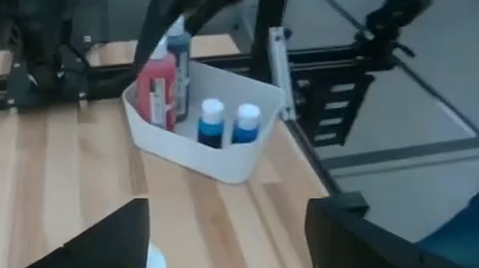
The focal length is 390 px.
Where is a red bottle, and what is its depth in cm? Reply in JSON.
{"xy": [155, 81], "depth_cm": 48.0}
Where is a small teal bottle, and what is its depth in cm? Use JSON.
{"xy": [247, 121], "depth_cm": 47.5}
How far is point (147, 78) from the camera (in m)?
0.48
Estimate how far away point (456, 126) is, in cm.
203.9
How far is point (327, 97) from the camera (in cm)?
76.2
